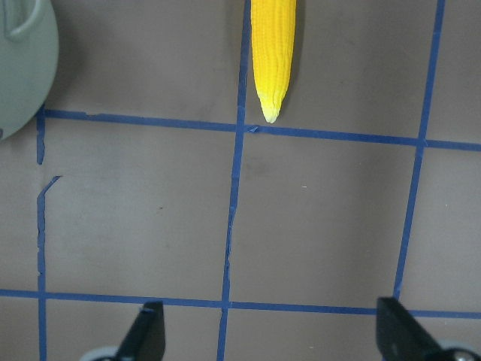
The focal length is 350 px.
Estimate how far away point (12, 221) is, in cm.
44.3
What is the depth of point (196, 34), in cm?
41.5
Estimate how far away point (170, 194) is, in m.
0.446
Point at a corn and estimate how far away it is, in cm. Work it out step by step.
Location: (272, 53)
Edges: (253, 60), (292, 62)
Apparent span = sqrt((292 - 253)^2 + (62 - 60)^2) = 39 px
Physical span: about 4.4 cm
Distance = focal length * physical span / apparent span = 350 * 4.4 / 39 = 39.5 cm
